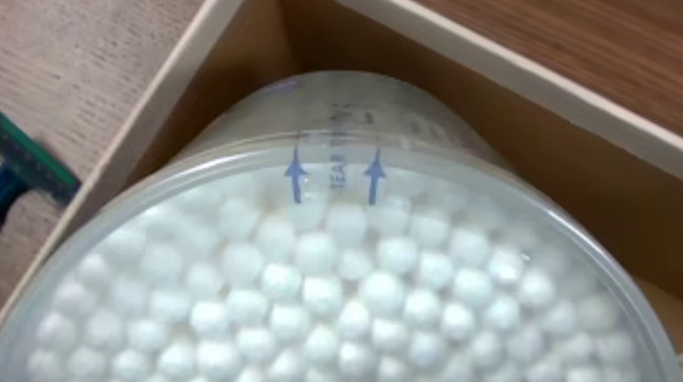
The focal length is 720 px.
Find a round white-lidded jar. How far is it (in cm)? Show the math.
Pixel: (330, 356)
Edges: (14, 313), (650, 313)
Apparent size = 650 − 14 = 636 px
True size ≈ 6.5 cm
Depth = focal length × true size ÷ apparent size = 720 × 6.5 ÷ 636 = 7.4 cm
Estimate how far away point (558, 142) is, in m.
0.165
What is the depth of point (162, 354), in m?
0.074
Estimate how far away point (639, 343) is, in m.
0.075
